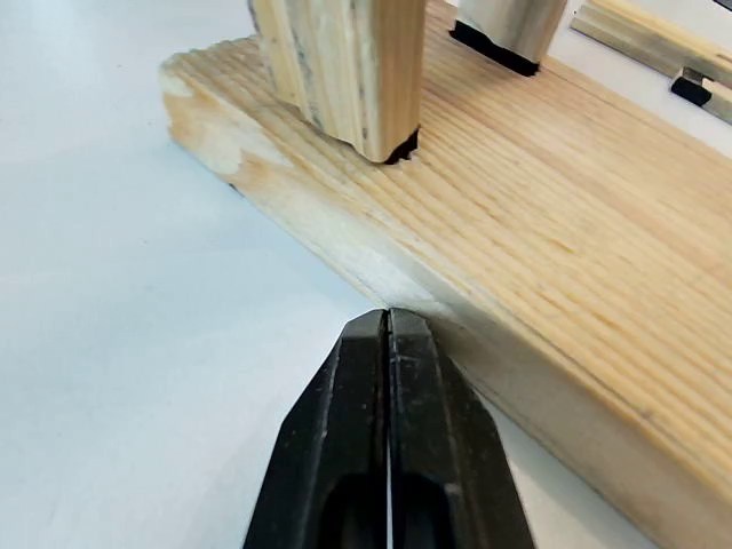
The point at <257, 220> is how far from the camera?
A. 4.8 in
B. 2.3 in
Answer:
A
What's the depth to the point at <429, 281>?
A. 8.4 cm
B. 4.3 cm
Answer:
A
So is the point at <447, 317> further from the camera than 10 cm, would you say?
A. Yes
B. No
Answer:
B
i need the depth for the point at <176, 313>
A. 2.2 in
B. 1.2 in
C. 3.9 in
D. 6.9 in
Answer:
C
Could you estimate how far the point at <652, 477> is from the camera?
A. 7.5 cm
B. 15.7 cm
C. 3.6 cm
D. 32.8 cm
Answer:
A
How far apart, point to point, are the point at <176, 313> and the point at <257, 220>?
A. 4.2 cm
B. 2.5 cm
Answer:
A
